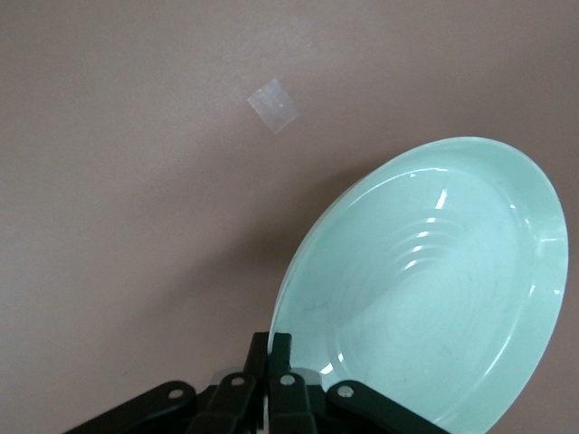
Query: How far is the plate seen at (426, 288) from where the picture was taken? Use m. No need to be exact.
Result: 0.18 m
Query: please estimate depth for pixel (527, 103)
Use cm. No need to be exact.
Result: 25 cm
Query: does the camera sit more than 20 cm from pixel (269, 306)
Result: Yes
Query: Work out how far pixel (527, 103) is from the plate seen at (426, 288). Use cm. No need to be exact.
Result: 17 cm
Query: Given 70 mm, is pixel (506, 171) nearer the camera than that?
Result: No
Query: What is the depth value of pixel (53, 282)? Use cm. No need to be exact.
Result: 26 cm
